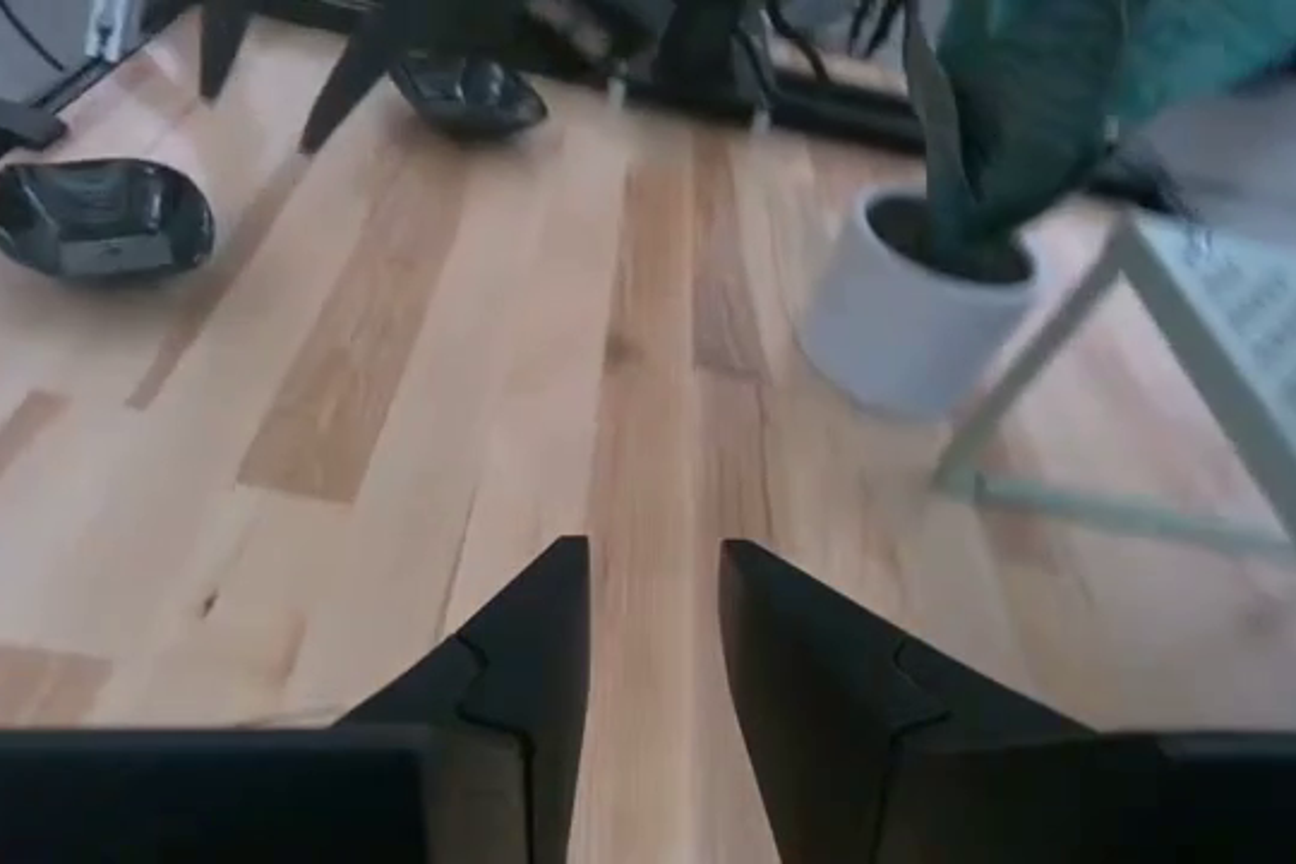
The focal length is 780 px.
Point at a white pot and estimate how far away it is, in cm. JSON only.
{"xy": [903, 327], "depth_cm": 35.0}
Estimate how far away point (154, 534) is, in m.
0.270
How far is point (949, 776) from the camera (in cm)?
5.2
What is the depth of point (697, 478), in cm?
33.2
